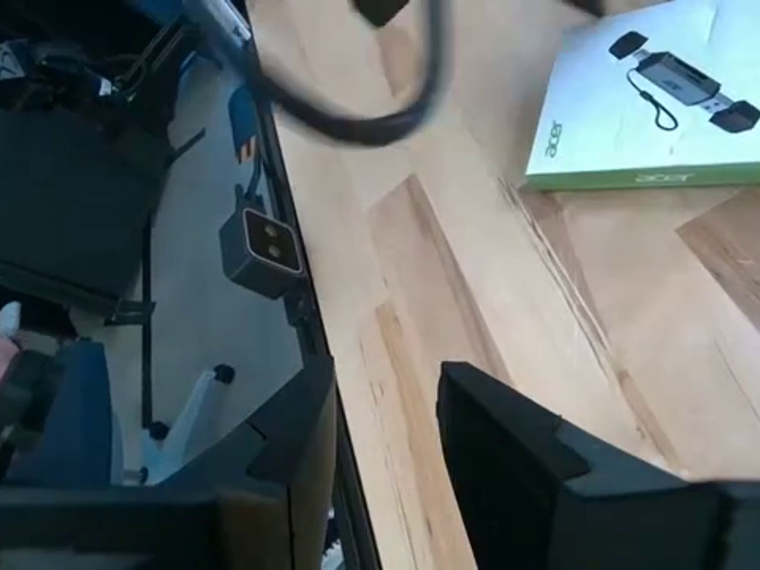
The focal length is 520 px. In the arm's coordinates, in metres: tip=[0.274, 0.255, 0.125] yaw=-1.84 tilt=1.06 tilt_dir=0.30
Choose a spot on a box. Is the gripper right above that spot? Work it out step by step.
Box: pixel (694, 97)
Spot straight below the gripper: (617, 449)
Error right in the picture ≈ 0.063 m
Error up in the picture ≈ 0.130 m
Picture right, in the arm's axes = (cos(yaw), sin(yaw)) = (cos(-1.84), sin(-1.84)) = (-0.266, -0.964)
Picture up, in the arm's axes = (-sin(yaw), cos(yaw)) = (0.964, -0.266)
Move = error right × picture right + error up × picture up = 0.063 × (-0.266, -0.964) + 0.130 × (0.964, -0.266) = (0.109, -0.095) m
New position = tip + move = (0.274, 0.255) + (0.109, -0.095) = (0.383, 0.160) m
Length of the move = √(0.109² + (-0.095)²) = 0.145 m
Lined up (within 0.02 m)? 0.145 ≥ 0.02, so no
